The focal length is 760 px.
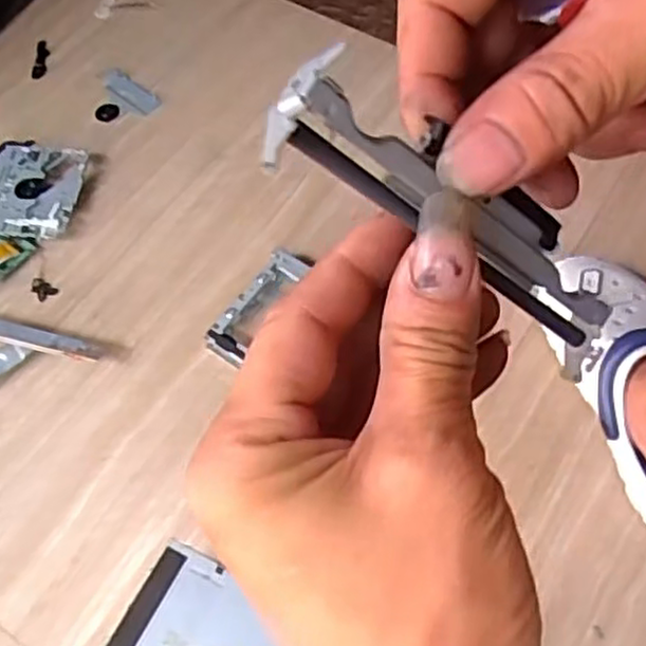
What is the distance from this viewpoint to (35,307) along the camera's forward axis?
822mm

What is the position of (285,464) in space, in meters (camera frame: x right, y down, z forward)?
(-0.008, 0.032, 0.173)

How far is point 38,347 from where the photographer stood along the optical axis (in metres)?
0.774

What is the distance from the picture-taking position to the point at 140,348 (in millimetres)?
802

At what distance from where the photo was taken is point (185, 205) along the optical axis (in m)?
0.880

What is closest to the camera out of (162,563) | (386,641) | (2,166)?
(386,641)

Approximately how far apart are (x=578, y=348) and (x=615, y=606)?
52.2cm

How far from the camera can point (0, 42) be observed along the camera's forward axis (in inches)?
40.68

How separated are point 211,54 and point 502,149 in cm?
90.9

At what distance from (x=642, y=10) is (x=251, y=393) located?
125 mm

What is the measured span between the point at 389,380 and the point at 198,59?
91.4cm

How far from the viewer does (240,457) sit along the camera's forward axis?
17.3 cm

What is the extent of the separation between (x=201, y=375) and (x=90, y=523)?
181mm

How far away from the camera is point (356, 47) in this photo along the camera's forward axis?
1.009 meters

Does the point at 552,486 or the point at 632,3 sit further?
the point at 552,486

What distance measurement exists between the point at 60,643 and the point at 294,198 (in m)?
0.512

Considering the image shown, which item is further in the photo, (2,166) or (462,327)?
(2,166)

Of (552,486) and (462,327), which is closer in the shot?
(462,327)

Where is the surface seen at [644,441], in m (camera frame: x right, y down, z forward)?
(0.276, 0.101, 0.659)

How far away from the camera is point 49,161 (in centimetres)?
89.4

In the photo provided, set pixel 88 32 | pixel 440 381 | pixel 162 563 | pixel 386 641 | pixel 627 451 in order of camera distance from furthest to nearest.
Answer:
pixel 88 32
pixel 627 451
pixel 162 563
pixel 440 381
pixel 386 641

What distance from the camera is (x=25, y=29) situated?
40.98 inches

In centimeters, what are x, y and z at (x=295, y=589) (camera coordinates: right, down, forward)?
(-0.6, 5.7, 16.4)
